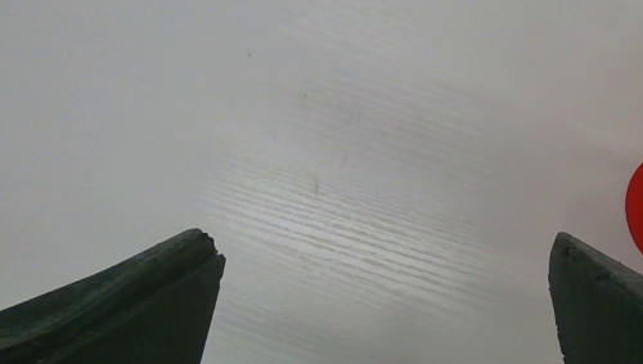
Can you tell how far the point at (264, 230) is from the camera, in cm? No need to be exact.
29 cm
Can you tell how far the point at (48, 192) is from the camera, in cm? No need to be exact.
30 cm
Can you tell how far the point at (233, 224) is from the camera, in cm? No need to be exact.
29 cm
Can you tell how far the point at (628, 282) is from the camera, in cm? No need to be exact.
10 cm
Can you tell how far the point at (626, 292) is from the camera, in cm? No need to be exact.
9 cm
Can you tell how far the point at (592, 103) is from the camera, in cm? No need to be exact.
30 cm
